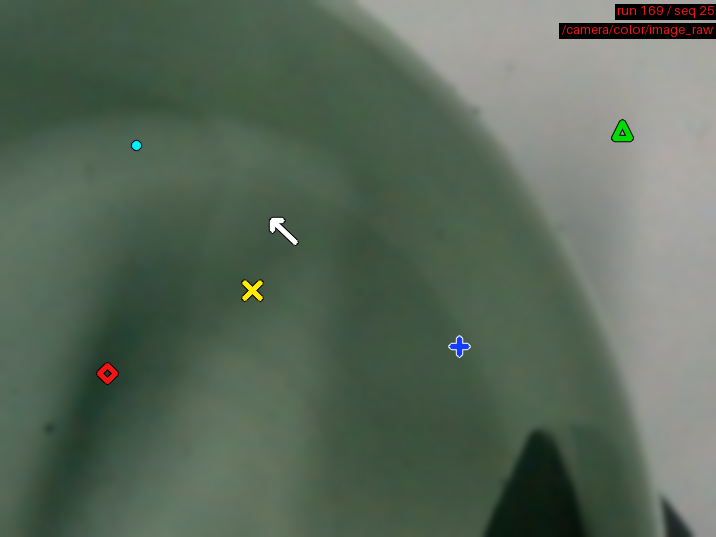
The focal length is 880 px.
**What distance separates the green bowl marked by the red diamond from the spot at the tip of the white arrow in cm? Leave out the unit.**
3.1

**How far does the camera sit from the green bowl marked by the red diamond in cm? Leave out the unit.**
12.0

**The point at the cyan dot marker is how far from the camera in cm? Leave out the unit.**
11.0

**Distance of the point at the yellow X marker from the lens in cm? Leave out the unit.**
11.4

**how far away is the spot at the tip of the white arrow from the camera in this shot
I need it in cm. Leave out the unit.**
11.0

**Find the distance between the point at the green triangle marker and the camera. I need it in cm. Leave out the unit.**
11.3

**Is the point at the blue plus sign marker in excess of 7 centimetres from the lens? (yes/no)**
yes

